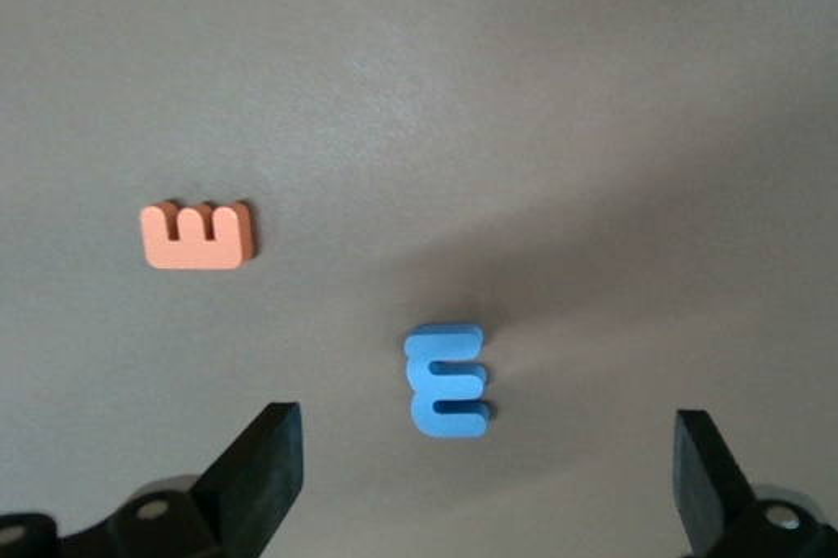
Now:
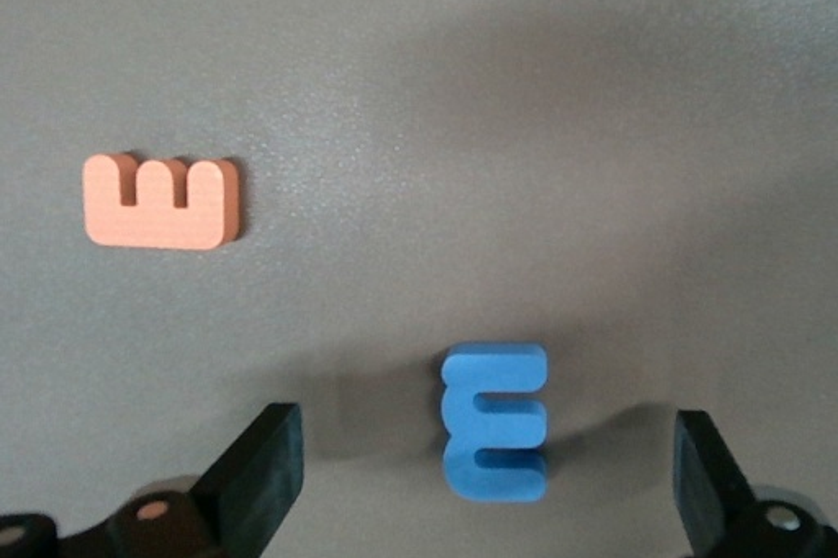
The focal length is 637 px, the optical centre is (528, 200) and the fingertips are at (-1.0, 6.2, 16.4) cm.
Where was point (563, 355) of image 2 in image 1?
[505, 322]
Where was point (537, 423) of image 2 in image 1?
[477, 381]
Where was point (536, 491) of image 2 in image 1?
[480, 429]
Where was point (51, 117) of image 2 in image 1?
[113, 172]
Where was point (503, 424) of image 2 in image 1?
[452, 383]
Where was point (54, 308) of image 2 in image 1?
[129, 312]
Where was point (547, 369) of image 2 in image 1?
[482, 343]
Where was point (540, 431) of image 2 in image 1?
[479, 387]
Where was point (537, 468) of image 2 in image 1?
[481, 413]
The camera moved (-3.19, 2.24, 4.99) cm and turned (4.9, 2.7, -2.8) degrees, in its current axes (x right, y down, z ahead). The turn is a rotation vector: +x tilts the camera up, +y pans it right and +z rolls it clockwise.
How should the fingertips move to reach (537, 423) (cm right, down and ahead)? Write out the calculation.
Same point in image 1: (477, 381)
Lens distortion: small
Without the rotation = (477, 381) rotated by (-4.9, -2.7, 2.8) degrees = (434, 439)
Shift in x = 434 - 537 = -103 px
Pixels from centre = 434 - 528 = -94 px
Depth = (focal length * move right - pixels from centre * move ahead) / shift = (637 * (-3.19) - (-94) * 4.99) / (-103) = (-2032.03 - (-469.06)) / (-103) = -1562.97 / (-103) = 15.2 cm
Right of the camera = (x - centre x) * depth / focal length = (537 - 528) * 15.2 / 637 = 0.2 cm
Down from the camera = (y - centre y) * depth / focal length = (423 - 200) * 15.2 / 637 = 5.3 cm
Offset = (right, down, depth) - fingertips = (0.2, 5.3, 15.2) - (-1.0, 6.2, 16.4) = (1.2, -0.9, -1.2) cm
Between the fingers? yes
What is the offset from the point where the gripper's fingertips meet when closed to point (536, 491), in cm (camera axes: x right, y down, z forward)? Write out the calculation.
Same point in image 1: (480, 429)
Lens distortion: small
Without the rotation = (480, 429) rotated by (-4.9, -2.7, 2.8) degrees = (434, 490)
Shift in x = 434 - 536 = -102 px
Pixels from centre = 434 - 528 = -94 px
Depth = (focal length * move right - pixels from centre * move ahead) / shift = (637 * (-3.19) - (-94) * 4.99) / (-102) = (-2032.03 - (-469.06)) / (-102) = -1562.97 / (-102) = 15.3 cm
Right of the camera = (x - centre x) * depth / focal length = (536 - 528) * 15.3 / 637 = 0.2 cm
Down from the camera = (y - centre y) * depth / focal length = (491 - 200) * 15.3 / 637 = 7.0 cm
Offset = (right, down, depth) - fingertips = (0.2, 7.0, 15.3) - (-1.0, 6.2, 16.4) = (1.2, 0.8, -1.1) cm
Between the fingers? yes
